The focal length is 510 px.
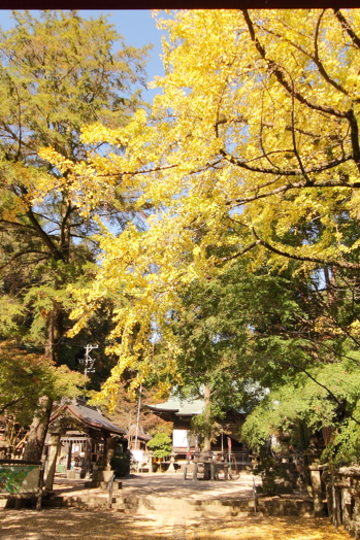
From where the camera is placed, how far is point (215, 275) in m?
9.86

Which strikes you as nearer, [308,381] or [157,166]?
[157,166]

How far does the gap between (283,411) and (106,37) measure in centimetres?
1137

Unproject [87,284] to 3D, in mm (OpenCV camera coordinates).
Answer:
(-1999, 334, 10851)

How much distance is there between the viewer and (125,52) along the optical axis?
1525 centimetres

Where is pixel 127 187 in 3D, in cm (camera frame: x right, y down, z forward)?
(-90, -140, 871)

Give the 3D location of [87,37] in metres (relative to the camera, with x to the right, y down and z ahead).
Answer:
(-2.65, -6.56, 14.64)

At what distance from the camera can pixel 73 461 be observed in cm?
2477

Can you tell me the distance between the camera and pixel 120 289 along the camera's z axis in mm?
8275

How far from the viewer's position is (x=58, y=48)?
14.3 m

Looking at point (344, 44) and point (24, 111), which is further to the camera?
point (24, 111)

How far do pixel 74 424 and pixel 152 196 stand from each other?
13.8 metres

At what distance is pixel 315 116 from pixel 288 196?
1161 mm

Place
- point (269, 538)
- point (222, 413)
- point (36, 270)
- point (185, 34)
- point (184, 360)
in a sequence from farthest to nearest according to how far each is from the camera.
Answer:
1. point (222, 413)
2. point (36, 270)
3. point (184, 360)
4. point (269, 538)
5. point (185, 34)

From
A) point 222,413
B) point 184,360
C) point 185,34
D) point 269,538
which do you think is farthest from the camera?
point 222,413

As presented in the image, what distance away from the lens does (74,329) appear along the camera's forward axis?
8.71m

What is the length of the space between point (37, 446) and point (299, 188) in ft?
33.0

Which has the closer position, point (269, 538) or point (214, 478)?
point (269, 538)

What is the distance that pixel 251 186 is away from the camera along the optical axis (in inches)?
284

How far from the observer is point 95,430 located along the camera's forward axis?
20.0m

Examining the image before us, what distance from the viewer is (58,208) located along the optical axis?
14.2 meters

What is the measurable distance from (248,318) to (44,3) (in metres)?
7.50

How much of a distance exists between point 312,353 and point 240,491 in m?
9.29
